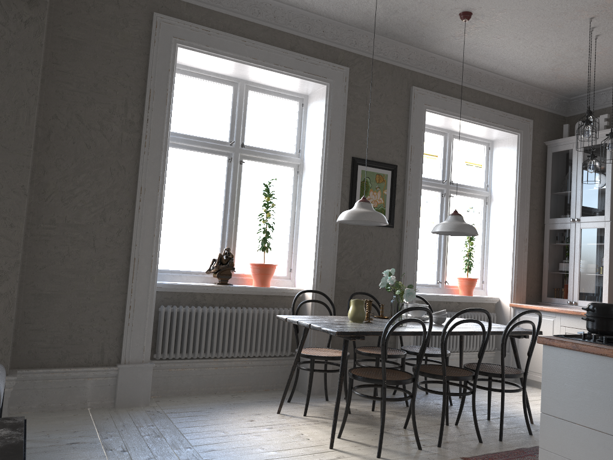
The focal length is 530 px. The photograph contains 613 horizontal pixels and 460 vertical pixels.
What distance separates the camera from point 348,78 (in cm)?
496

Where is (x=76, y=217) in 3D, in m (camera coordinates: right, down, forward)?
(-1.81, -0.09, 3.79)

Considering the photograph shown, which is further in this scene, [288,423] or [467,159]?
[467,159]

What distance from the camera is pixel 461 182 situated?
10936mm

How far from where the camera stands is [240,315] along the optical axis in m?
4.48

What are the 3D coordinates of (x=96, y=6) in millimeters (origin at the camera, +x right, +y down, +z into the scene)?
(-1713, -1642, 3893)

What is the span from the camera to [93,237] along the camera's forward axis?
12.6 feet

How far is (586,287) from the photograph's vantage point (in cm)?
564

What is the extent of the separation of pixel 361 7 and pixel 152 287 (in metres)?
2.84

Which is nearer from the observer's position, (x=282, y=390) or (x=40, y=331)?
(x=40, y=331)

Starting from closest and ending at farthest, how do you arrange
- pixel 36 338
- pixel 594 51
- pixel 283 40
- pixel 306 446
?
pixel 306 446 → pixel 36 338 → pixel 283 40 → pixel 594 51

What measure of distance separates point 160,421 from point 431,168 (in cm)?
805

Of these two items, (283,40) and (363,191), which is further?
(363,191)

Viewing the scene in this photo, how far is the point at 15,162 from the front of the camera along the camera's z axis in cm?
344

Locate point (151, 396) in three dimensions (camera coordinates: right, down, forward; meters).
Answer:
(-1.41, 1.31, 4.18)

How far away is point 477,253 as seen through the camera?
36.4ft

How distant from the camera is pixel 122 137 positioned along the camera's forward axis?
13.0ft

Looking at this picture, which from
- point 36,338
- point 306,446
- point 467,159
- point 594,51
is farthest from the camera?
point 467,159

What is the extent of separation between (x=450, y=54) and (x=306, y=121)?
1.59m

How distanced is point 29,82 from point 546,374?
3.57 meters

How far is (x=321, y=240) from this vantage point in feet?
15.5

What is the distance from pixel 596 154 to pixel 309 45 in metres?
3.29

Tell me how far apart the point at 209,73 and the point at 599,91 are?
4.30m
